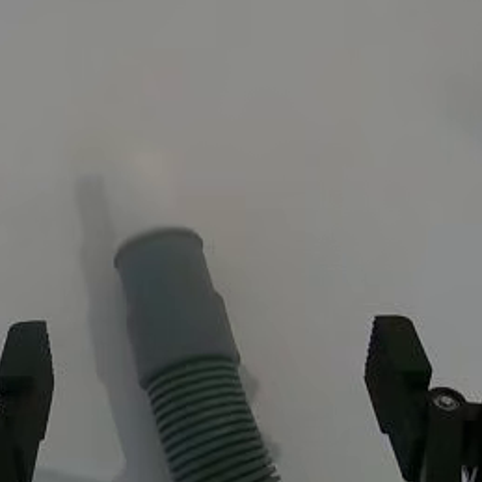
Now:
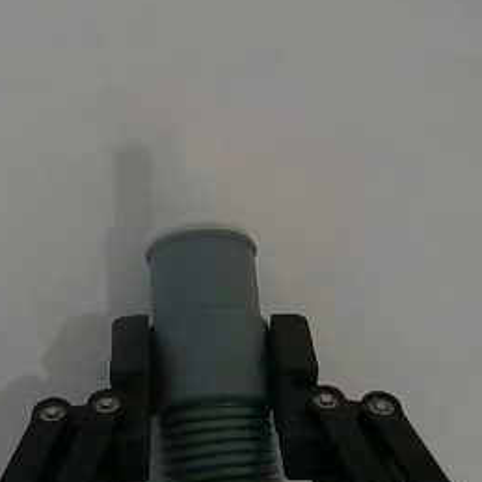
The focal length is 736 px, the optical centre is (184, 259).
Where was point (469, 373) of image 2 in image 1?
hidden
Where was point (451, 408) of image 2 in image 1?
hidden
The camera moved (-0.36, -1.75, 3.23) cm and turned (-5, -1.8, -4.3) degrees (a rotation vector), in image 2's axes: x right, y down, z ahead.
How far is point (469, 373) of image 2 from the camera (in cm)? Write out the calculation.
Match in image 1: hidden, so can't triangulate
Depth by eye ≈ 18.3 cm
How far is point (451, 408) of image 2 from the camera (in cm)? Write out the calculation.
Match in image 1: hidden, so can't triangulate
Depth by eye ≈ 17.9 cm
